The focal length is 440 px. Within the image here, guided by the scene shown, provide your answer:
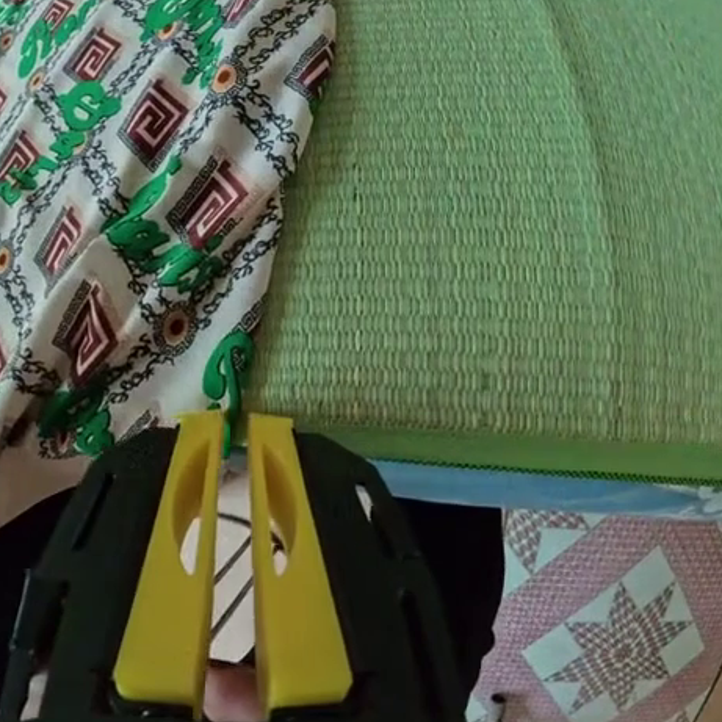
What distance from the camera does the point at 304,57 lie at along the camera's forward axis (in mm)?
194

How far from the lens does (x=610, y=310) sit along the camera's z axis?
171 mm

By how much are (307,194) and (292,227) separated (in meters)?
0.017

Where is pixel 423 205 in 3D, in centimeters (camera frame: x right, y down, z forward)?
(2.8, -6.5, 18.6)

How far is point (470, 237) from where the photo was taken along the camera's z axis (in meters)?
0.182

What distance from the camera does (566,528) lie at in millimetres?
768

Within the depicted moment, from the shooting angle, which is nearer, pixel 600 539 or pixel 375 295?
pixel 375 295

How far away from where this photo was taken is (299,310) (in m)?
0.186

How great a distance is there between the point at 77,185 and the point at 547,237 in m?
0.237

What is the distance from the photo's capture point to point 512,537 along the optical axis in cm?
77.5

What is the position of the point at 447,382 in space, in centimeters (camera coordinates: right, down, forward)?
(3.4, 0.8, 17.7)

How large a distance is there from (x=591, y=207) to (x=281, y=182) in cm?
13.4

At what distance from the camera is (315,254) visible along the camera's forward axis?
188 millimetres

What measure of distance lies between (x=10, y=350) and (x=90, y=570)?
0.665 ft

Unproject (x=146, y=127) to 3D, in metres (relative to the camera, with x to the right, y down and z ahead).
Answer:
(-0.105, -0.131, 0.203)

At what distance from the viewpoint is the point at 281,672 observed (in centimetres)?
5.5

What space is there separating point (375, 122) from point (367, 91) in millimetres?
19

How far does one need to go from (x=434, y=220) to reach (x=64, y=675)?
190 millimetres

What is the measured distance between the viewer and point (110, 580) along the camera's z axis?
0.194ft

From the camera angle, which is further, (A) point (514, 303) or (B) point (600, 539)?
(B) point (600, 539)
